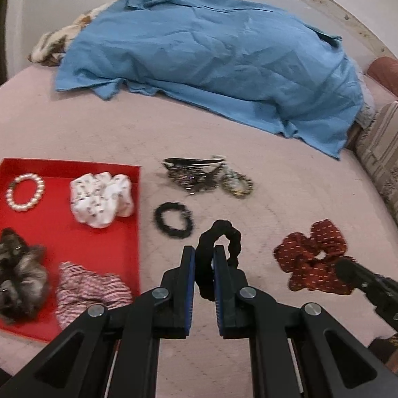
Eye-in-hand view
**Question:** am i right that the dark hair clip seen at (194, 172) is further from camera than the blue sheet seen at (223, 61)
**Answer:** no

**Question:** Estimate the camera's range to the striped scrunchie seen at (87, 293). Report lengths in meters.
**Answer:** 0.163m

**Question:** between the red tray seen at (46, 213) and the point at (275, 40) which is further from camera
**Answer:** the point at (275, 40)

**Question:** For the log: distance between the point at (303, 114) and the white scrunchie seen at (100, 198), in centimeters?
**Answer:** 64.7cm

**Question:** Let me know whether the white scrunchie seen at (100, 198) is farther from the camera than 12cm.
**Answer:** yes

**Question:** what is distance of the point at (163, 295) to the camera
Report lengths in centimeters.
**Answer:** 7.7cm

